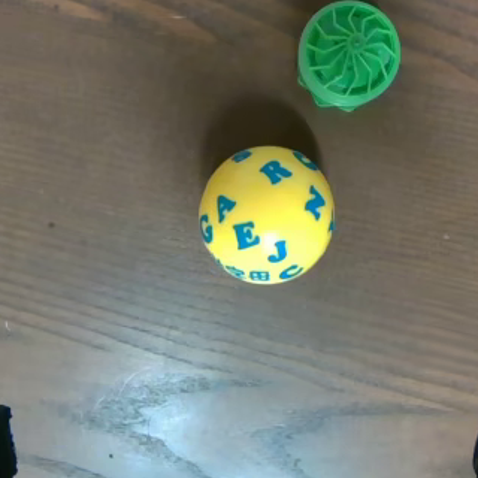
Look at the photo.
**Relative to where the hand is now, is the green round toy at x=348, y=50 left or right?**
Right.

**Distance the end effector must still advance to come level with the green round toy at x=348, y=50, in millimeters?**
193 mm.

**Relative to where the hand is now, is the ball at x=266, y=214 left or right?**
Right.

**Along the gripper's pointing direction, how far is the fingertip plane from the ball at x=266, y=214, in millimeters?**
125 mm.

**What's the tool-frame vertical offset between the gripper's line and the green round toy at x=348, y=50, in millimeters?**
60 mm up.

